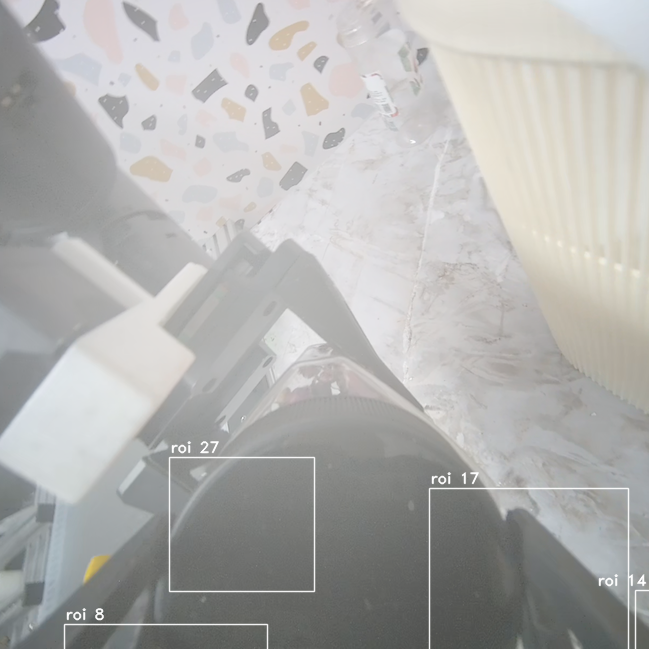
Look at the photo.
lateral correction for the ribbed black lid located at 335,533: 2 mm left.
